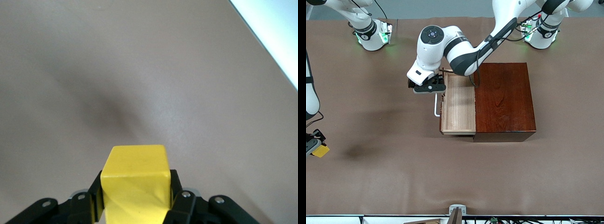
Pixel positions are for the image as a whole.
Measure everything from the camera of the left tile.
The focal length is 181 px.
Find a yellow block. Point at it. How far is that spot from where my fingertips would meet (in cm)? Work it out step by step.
Where the fingertips would meet: pixel (138, 178), depth ≈ 16.4 cm
Yellow block: pixel (135, 179), depth ≈ 12.7 cm
Forward = object depth - fingertip depth = 12.7 - 16.4 = -3.7 cm
Right of the fingertips ≈ 0.0 cm
Down from the fingertips ≈ -1.2 cm
Distance = √(forward² + right² + down²) = √((-3.7)² + 0.0² + (-1.2)²) = 3.9 cm
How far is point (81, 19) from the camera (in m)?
0.293
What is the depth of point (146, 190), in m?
0.129
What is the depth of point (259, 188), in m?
0.344
